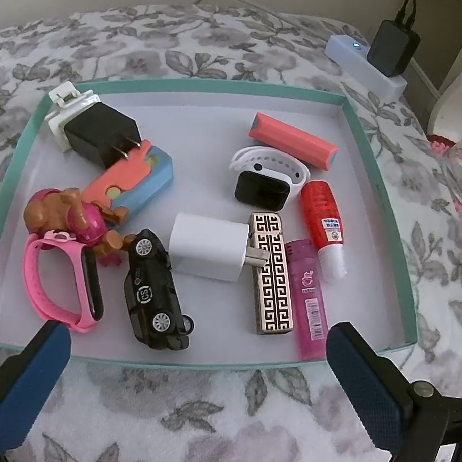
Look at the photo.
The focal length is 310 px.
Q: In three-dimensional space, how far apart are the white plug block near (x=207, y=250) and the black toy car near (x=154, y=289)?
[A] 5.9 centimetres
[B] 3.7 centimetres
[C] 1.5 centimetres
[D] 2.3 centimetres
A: [B]
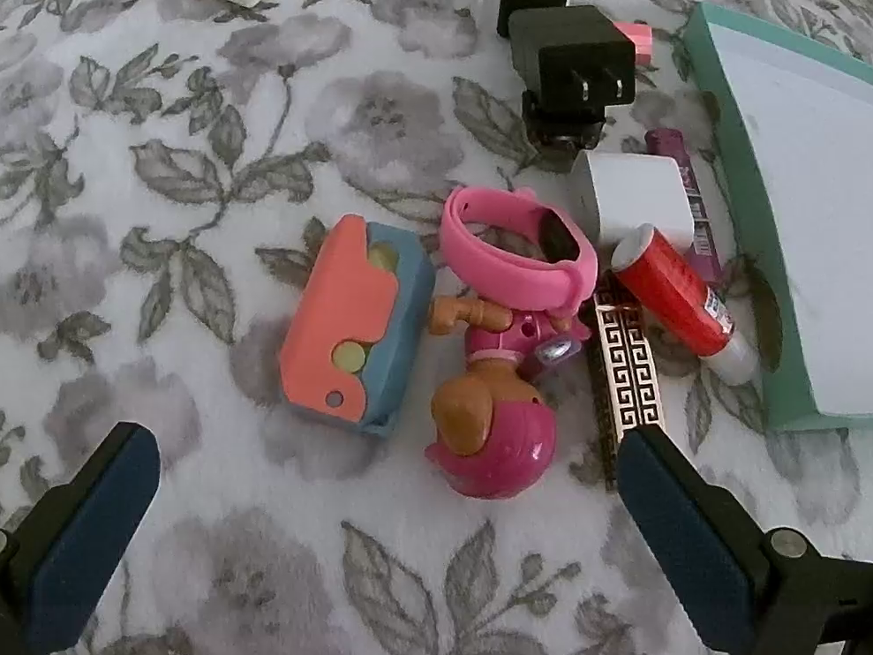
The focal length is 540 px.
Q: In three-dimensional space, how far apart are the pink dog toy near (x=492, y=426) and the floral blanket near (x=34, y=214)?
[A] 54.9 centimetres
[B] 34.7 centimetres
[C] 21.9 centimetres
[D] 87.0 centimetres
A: [C]
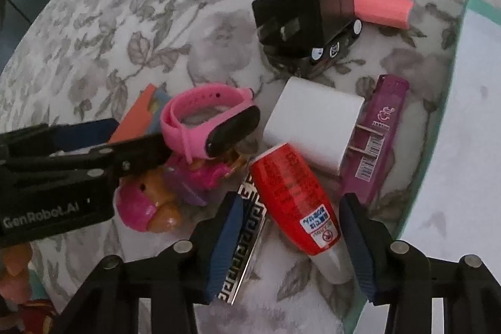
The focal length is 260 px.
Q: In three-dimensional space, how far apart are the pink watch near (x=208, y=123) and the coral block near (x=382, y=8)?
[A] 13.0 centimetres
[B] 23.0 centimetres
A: [A]
